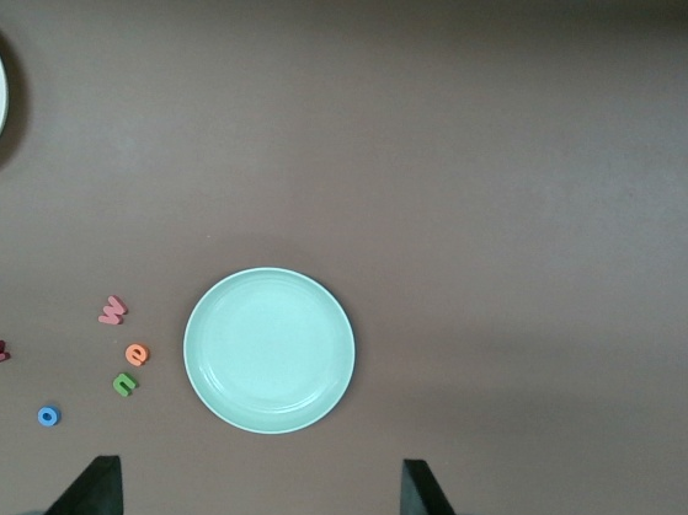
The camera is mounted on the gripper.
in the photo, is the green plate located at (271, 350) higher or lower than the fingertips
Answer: higher
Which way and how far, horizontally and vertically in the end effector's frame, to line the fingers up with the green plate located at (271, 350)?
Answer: left 0.6 inches / down 2.1 inches
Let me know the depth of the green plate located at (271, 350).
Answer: 22.5 inches
